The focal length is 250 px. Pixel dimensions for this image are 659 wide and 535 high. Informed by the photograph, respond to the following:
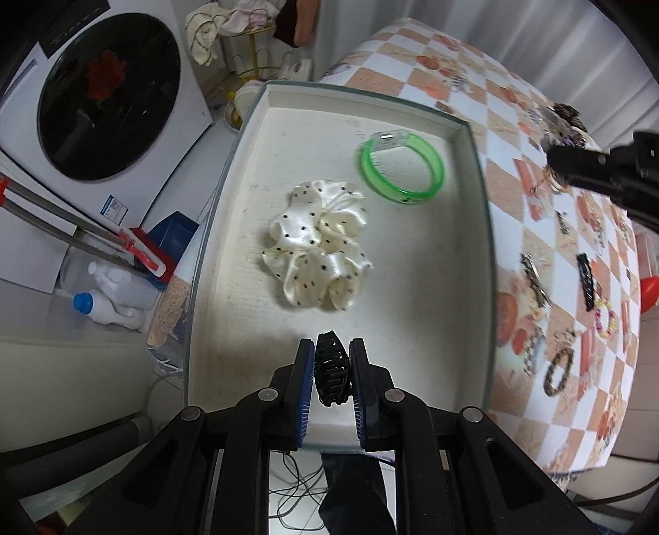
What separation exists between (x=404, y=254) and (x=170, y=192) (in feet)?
3.059

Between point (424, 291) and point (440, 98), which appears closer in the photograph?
point (424, 291)

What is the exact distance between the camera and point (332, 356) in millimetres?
113

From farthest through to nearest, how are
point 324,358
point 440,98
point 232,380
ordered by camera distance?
1. point 440,98
2. point 232,380
3. point 324,358

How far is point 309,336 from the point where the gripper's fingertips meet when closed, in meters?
0.048

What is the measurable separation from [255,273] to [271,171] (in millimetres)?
90

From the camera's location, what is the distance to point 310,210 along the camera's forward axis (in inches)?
6.37

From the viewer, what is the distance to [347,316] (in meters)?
0.180

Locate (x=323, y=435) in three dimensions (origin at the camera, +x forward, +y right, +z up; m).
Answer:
(0.149, -0.006, -0.104)

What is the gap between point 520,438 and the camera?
0.171 meters

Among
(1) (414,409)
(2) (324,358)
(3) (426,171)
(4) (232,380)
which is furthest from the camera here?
(3) (426,171)

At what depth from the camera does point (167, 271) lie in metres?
0.583

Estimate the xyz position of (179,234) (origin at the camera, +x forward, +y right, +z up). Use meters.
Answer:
(0.738, -0.517, 0.158)

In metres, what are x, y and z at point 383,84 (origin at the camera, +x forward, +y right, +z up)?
(0.243, 0.064, 0.245)

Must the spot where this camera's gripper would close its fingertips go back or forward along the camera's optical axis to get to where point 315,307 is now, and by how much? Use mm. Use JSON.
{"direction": "forward", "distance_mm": 49}

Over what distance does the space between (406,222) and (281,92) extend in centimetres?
17.6

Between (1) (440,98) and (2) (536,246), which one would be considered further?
(1) (440,98)

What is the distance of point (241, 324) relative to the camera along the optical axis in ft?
0.569

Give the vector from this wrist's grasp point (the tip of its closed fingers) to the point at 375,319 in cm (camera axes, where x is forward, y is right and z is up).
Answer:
(5.1, 3.2, 0.7)

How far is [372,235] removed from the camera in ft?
0.635

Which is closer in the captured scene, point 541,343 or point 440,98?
point 541,343

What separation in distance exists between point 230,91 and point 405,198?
123.4cm

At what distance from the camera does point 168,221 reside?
73.2 cm

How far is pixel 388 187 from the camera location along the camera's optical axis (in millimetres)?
190

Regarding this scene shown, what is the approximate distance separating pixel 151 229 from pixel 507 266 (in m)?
0.997

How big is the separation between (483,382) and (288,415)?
0.516 ft

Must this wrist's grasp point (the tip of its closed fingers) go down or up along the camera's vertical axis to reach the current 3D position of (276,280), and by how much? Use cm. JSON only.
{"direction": "up", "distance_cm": 3.6}
